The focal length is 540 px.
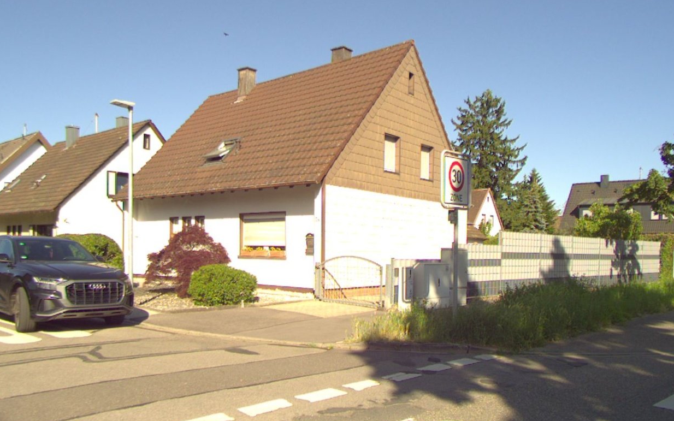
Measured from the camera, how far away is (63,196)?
23.8 meters

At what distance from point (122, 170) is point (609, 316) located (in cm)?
2229

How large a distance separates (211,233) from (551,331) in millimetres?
11595

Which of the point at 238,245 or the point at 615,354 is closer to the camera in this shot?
the point at 615,354

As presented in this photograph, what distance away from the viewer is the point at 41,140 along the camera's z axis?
37.9 metres

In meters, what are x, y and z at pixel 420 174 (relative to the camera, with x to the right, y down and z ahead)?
(2.72, -1.12, 18.44)

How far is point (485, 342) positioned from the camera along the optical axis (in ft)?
29.0

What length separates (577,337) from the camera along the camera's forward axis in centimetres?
1015

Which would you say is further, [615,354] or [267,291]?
[267,291]

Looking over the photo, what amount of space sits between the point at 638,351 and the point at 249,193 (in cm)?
1133

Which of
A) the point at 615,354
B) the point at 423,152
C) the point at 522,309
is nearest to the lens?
the point at 615,354

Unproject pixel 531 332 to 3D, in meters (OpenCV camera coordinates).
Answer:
(3.26, 1.98, 9.36)

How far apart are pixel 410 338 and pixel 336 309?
136 inches

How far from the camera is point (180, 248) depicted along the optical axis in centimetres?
1480

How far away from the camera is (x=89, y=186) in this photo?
24.9 meters

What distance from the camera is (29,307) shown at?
8697 millimetres

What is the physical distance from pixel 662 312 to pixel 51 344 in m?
13.0

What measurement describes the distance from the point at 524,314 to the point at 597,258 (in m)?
13.4

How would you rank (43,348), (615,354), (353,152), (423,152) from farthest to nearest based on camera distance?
(423,152), (353,152), (615,354), (43,348)

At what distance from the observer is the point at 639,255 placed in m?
24.7

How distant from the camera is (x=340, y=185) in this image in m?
15.0

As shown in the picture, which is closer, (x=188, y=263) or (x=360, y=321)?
(x=360, y=321)

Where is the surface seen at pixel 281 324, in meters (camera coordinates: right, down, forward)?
(-1.06, 2.10, 10.17)
